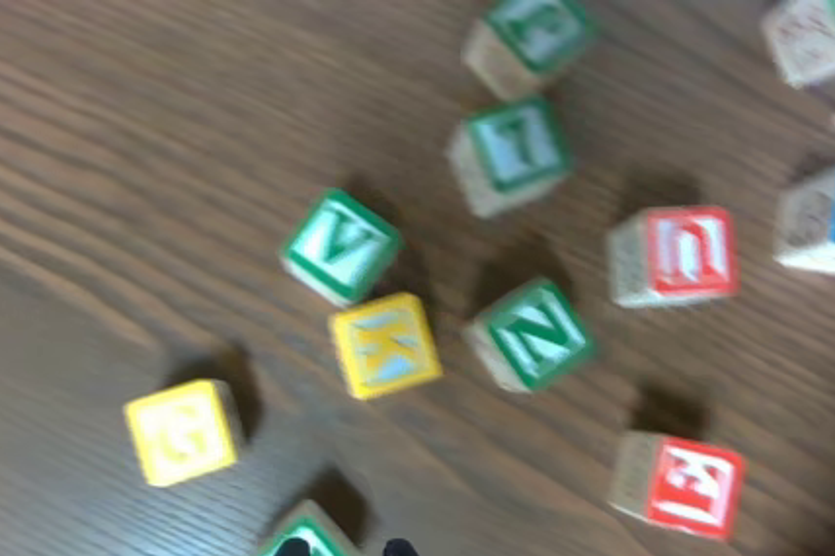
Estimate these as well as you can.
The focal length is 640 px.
The block near (338,254): how wide?
[a] 67 mm [b] 33 mm [c] 279 mm [d] 136 mm
b
Width across the yellow cube near (389,361), please.
[a] 111 mm [b] 17 mm [c] 60 mm [d] 32 mm
d
